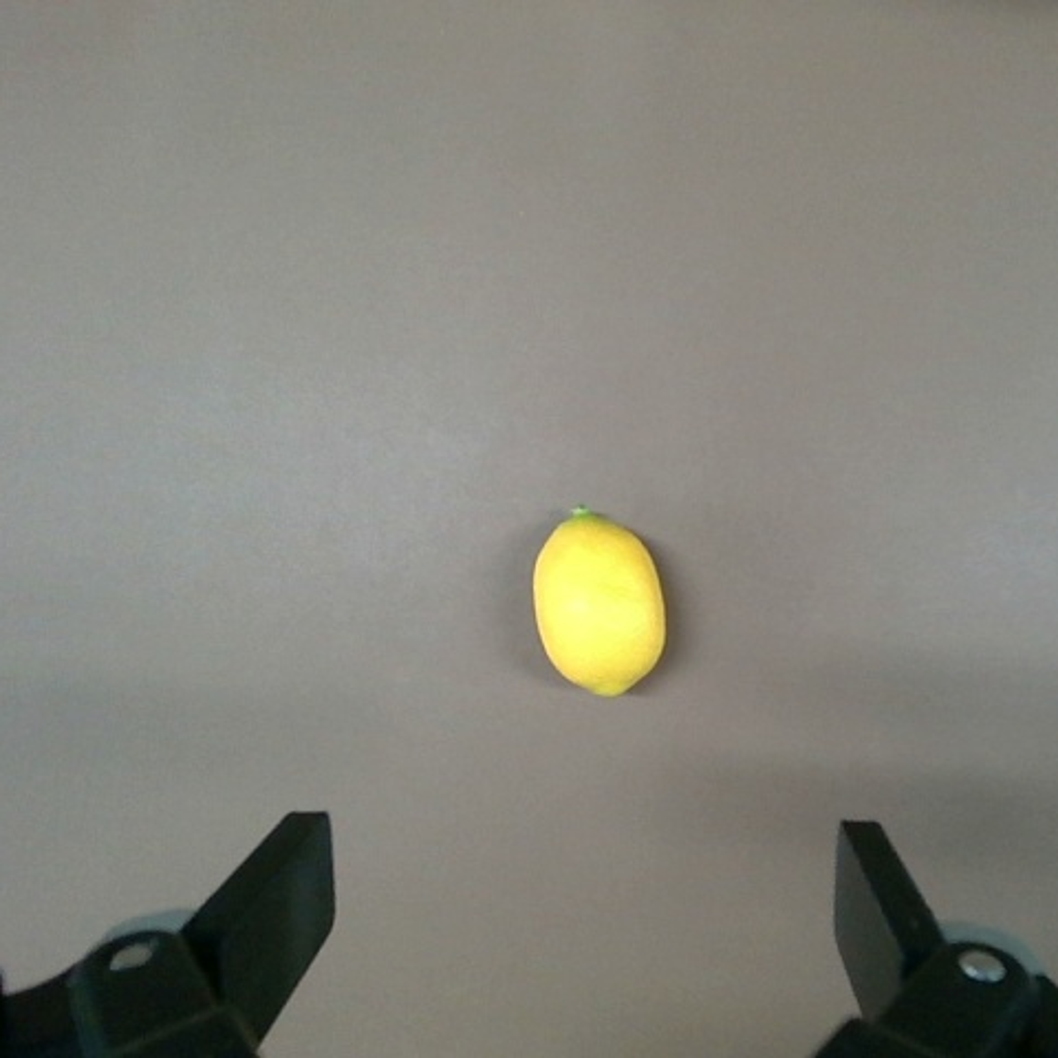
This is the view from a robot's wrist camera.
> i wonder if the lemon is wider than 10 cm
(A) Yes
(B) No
(B)
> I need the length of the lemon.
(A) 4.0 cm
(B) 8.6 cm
(B)
